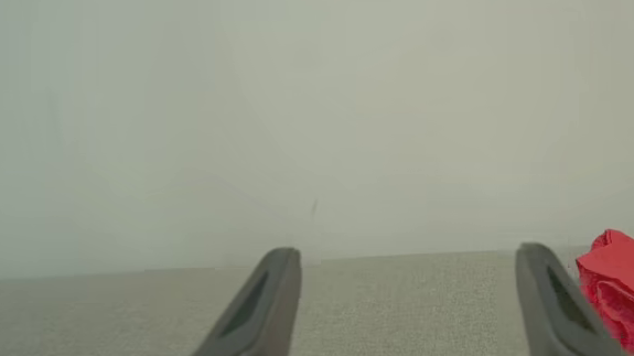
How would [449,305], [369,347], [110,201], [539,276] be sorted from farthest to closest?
1. [110,201]
2. [449,305]
3. [369,347]
4. [539,276]

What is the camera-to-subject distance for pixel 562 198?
0.541 metres

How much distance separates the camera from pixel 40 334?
1.359ft

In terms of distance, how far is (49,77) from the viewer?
646 millimetres

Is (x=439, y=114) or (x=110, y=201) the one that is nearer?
(x=439, y=114)

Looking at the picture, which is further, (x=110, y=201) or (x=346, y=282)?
(x=110, y=201)

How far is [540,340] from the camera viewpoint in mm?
82

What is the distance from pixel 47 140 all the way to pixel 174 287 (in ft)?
0.988

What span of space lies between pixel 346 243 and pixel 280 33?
0.753 ft

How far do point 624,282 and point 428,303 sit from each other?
0.131m

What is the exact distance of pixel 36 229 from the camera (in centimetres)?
70.5

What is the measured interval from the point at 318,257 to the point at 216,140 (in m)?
0.168

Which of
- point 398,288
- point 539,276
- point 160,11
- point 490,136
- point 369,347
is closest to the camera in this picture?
point 539,276

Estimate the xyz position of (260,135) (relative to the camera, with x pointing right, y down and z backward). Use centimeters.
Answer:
(-5.7, -4.5, -60.6)

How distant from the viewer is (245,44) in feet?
1.917

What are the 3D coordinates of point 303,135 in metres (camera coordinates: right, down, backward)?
(-0.012, -0.045, -0.594)

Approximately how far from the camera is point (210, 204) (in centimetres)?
64.4

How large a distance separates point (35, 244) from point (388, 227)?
0.426 m

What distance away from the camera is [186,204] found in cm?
65.1

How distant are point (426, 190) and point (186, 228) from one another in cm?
28.1

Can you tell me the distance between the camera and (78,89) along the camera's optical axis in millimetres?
642

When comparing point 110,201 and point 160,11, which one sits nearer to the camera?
point 160,11

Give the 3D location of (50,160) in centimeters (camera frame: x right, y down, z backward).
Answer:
(-29.2, -1.6, -67.4)
